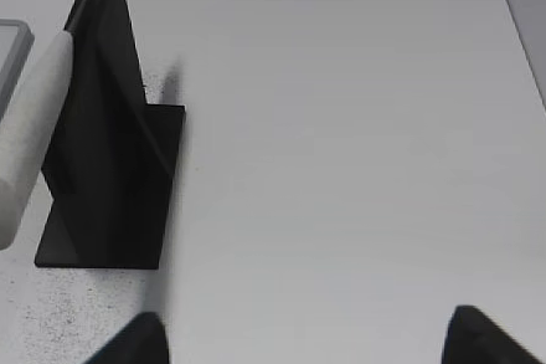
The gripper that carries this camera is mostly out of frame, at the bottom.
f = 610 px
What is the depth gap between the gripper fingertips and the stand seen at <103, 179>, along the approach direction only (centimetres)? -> 25.8 centimetres
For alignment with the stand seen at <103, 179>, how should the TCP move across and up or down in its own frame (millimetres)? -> left: 122 millimetres and down: 53 millimetres
